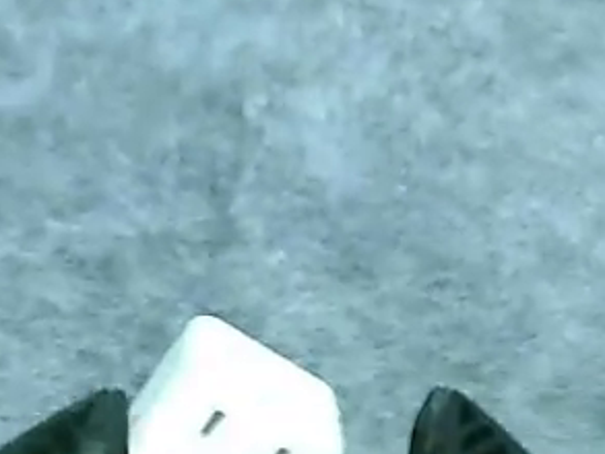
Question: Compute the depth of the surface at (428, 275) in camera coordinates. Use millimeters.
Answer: ~165 millimeters

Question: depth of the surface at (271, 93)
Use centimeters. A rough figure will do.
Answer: ~16 centimeters

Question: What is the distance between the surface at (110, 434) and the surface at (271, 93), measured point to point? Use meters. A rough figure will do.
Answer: ~0.07 meters

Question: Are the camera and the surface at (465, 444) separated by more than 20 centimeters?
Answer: no

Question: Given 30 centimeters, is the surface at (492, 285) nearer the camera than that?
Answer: yes

